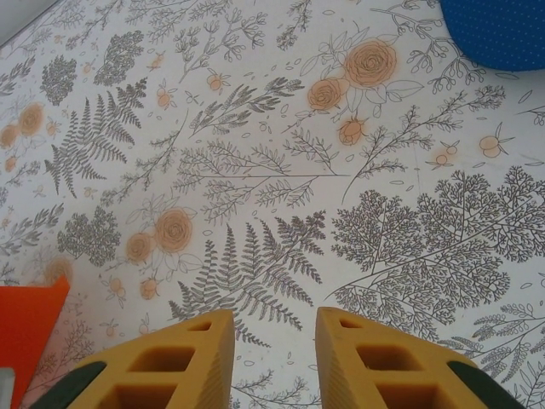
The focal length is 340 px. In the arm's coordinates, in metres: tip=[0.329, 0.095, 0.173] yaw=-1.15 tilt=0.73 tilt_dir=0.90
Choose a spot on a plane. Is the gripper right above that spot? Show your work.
Plane: at (25, 327)
Going straight down, the gripper lands at: (359, 287)
Gap right in the image ~ -0.305 m
Gap up in the image ~ -0.042 m
Image right, in the arm's axes = (cos(yaw), sin(yaw)) = (cos(-1.15), sin(-1.15)) = (0.408, -0.913)
Image up, in the arm's axes = (-sin(yaw), cos(yaw)) = (0.913, 0.408)
Move = gap right * image right + gap up * image up = -0.305 * (0.408, -0.913) + (-0.042) * (0.913, 0.408) = (-0.163, 0.261) m
Goal = tip + move = (0.329, 0.095) + (-0.163, 0.261) = (0.166, 0.356) m
Distance to move = sqrt((-0.163)**2 + 0.261**2) = 0.308 m
Lined up (within 0.02 m)? 0.308 >= 0.02, so no
